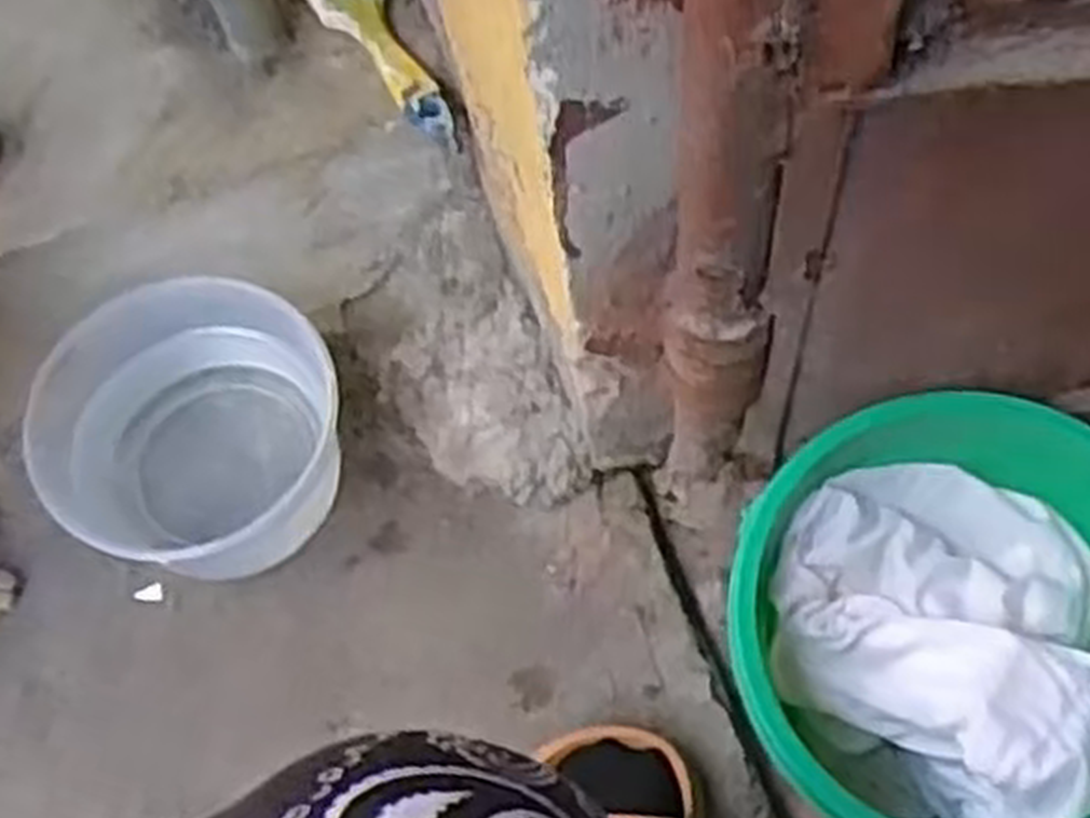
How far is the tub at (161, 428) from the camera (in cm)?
67.3
